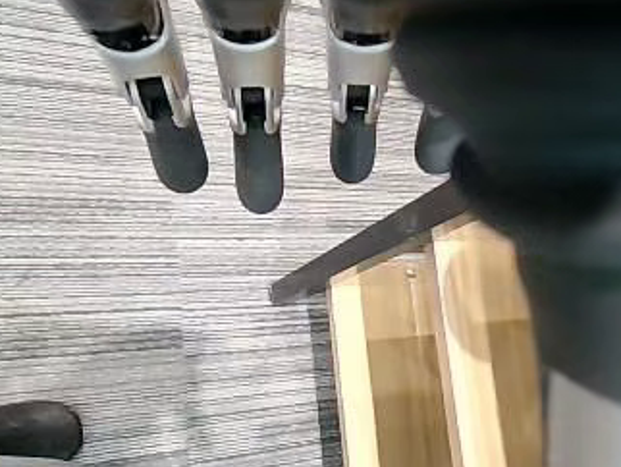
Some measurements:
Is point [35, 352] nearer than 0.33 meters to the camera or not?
No
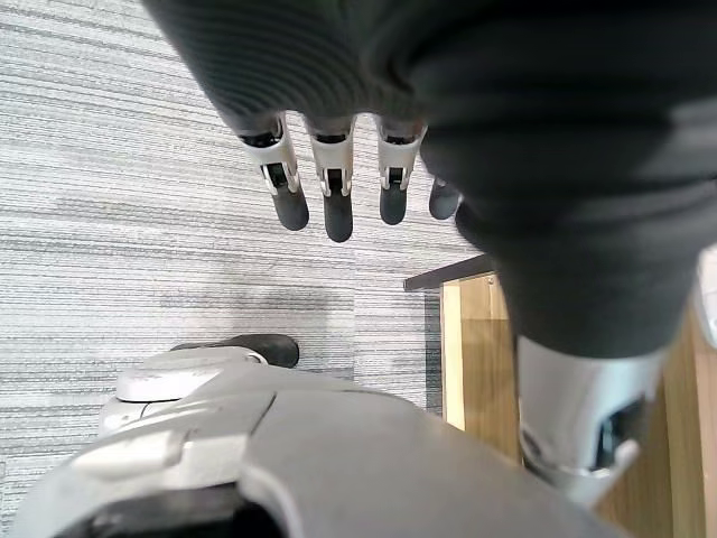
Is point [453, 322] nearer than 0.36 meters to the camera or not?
No
